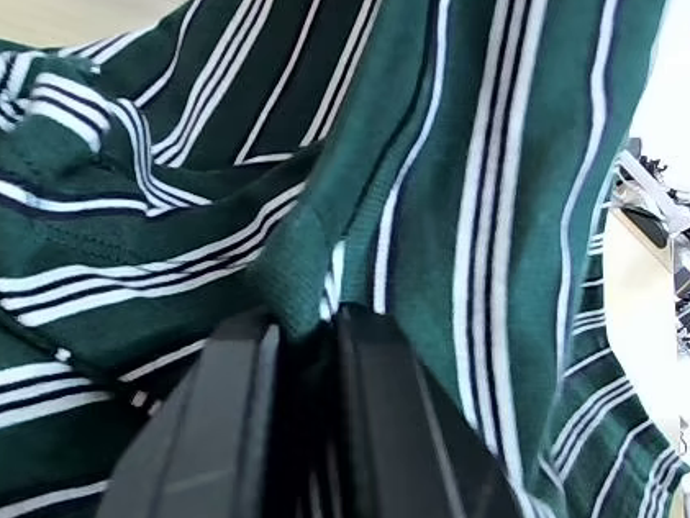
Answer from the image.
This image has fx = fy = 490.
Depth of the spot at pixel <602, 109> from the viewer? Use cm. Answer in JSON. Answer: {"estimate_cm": 11.0}
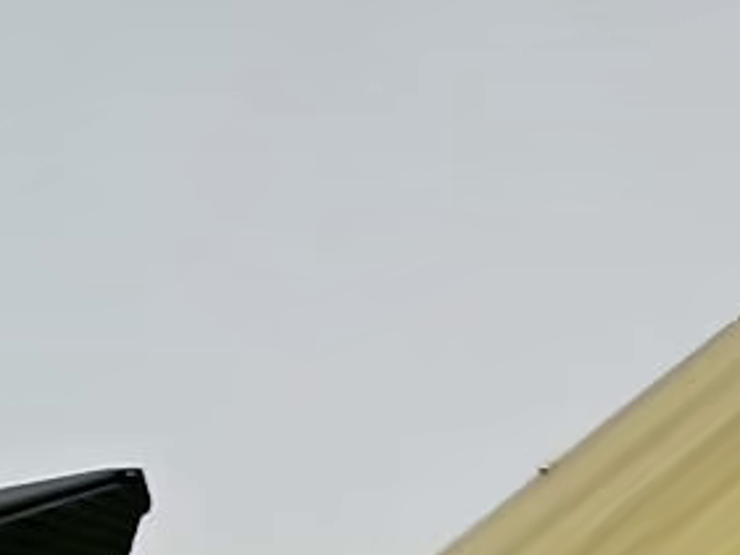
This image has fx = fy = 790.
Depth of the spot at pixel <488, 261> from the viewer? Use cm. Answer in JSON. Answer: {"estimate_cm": 71.8}
